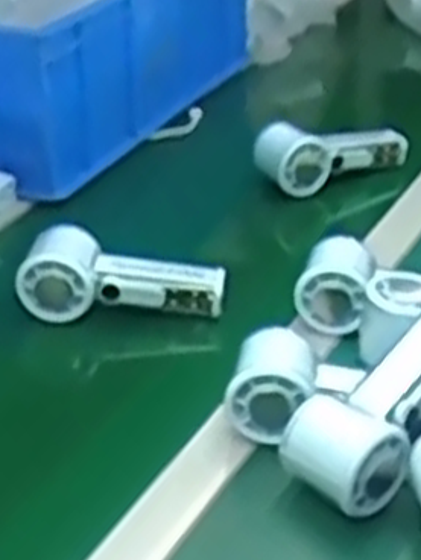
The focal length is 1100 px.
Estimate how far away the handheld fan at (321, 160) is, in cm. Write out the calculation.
Edge pixels: (252, 152), (404, 163)
Real size: about 14.9 cm
Size in the image = sqrt((404 - 252)^2 + (163 - 152)^2) = 152 px
Distance = focal length * real size / size in the image = 1100 * 14.9 / 152 = 107.8 cm
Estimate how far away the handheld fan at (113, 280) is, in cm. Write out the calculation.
Edge pixels: (15, 275), (225, 273)
Real size: about 16.1 cm
Size in the image = sqrt((225 - 15)^2 + (275 - 273)^2) = 210 px
Distance = focal length * real size / size in the image = 1100 * 16.1 / 210 = 84.3 cm
